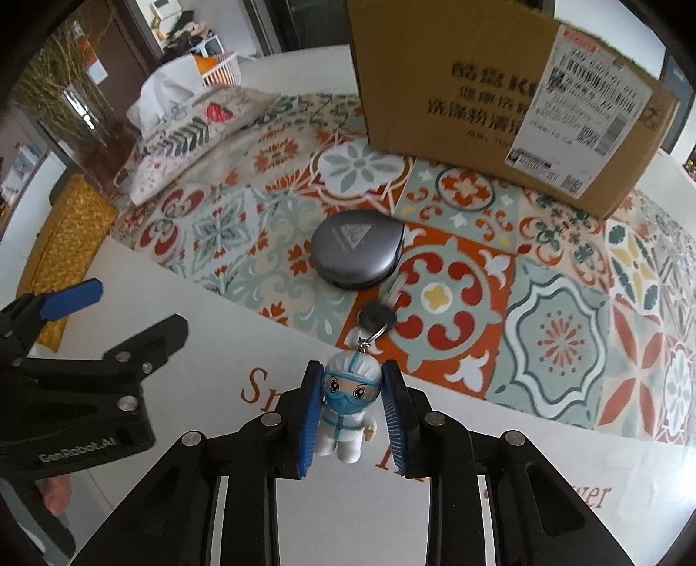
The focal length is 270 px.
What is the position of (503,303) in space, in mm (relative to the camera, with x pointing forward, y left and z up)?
(152, -97, -2)

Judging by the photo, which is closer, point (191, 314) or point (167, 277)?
point (191, 314)

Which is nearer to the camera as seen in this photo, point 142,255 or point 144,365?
point 144,365

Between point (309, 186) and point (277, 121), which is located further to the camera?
point (277, 121)

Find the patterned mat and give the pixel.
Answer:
(543, 313)

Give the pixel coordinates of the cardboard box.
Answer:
[500, 87]

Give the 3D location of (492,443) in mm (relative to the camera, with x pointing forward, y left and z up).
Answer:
(64, -42, -43)

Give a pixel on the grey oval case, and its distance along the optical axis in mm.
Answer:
[357,247], 150 mm

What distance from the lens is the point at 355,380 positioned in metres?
0.10

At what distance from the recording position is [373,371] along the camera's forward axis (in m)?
0.10

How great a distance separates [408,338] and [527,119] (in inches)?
6.79

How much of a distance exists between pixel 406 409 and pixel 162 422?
0.20 metres

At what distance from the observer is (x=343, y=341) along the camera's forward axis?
0.16 m

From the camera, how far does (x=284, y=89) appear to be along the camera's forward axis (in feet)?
1.06

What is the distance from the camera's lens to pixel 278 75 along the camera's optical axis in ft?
1.19

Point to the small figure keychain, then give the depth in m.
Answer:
(346, 403), 0.098 m

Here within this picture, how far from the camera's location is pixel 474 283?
160 millimetres

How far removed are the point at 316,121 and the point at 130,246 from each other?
0.890ft

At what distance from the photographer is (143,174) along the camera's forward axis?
8.71 inches

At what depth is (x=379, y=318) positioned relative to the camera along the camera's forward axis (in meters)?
0.16

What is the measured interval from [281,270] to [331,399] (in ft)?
0.37
